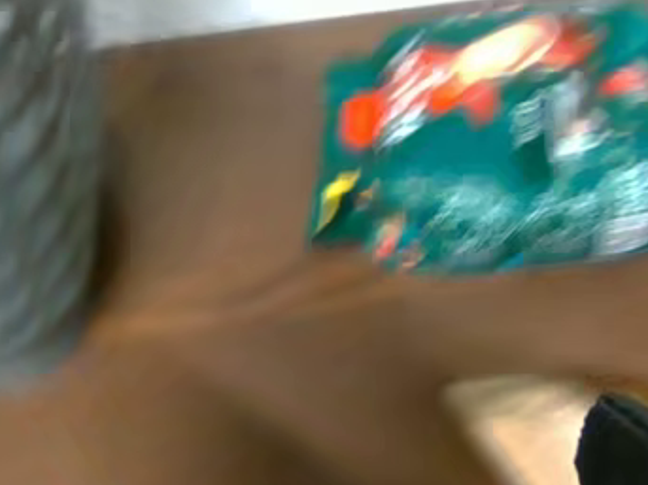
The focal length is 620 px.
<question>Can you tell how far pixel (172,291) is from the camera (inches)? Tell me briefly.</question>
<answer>The estimated depth of pixel (172,291) from the camera is 13.6 in.</answer>
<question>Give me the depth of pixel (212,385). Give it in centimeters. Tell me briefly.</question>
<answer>Relative to the camera, pixel (212,385) sits at a depth of 30.3 cm.</answer>
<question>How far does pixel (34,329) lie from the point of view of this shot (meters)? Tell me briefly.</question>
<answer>In camera coordinates, pixel (34,329) has a depth of 0.272 m.</answer>
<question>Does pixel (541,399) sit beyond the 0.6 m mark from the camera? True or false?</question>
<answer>false</answer>
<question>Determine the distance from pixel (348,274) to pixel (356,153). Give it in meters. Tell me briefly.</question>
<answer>The distance from pixel (348,274) to pixel (356,153) is 0.085 m.</answer>
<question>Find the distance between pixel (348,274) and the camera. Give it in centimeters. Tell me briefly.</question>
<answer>Measured from the camera, pixel (348,274) is 35.8 cm away.</answer>
